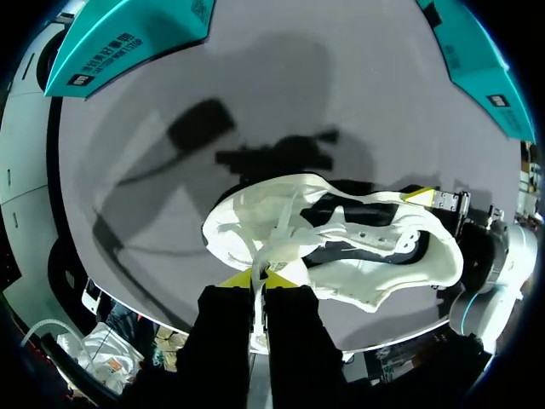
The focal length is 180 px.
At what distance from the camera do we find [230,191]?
224 mm

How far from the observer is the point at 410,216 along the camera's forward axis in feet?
0.456

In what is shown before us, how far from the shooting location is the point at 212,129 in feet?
0.668

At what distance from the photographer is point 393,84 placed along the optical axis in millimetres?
151

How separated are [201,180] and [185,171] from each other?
0.028 metres

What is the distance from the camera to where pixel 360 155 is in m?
0.189

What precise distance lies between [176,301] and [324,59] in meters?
0.494

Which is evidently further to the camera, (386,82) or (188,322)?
(188,322)

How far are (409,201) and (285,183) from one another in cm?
14.6

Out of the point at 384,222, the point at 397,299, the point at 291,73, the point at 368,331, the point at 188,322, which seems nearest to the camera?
the point at 384,222

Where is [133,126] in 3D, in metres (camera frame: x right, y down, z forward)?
(-0.217, -0.126, 0.215)

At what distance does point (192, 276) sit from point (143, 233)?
119 millimetres

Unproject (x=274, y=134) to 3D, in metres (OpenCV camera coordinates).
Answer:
(0.009, -0.080, 0.197)

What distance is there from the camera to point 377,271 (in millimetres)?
165

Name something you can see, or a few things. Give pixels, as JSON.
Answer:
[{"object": "sneaker", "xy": [375, 255]}]

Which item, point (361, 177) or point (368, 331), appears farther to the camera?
point (368, 331)

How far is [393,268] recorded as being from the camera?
160 mm

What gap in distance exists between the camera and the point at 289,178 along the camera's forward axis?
0.649 ft
